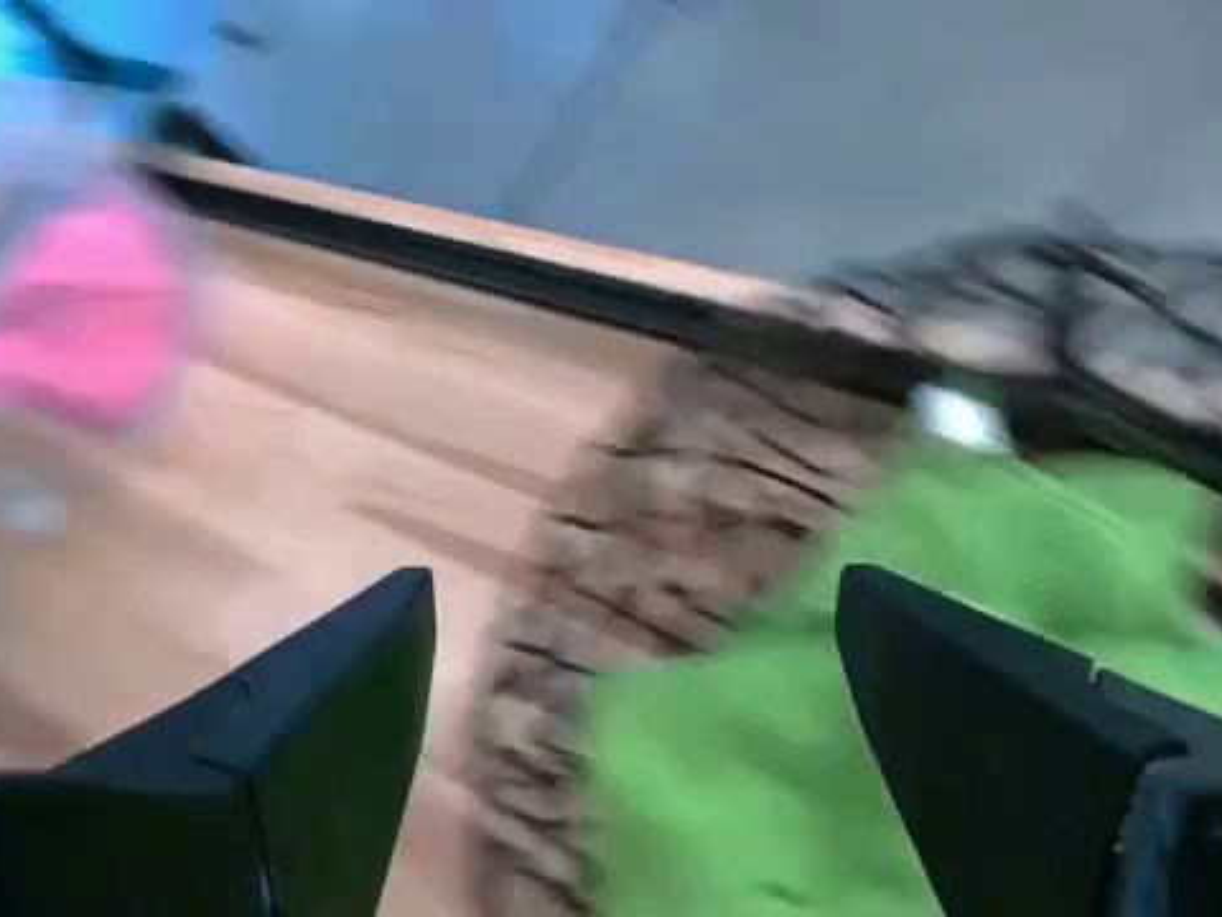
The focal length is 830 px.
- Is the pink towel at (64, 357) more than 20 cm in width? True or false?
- False.
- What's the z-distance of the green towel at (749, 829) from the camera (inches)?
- About 8.5 in.
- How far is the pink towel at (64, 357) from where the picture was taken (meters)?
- About 0.485 m.
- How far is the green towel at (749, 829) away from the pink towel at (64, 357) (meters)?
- About 0.466 m.
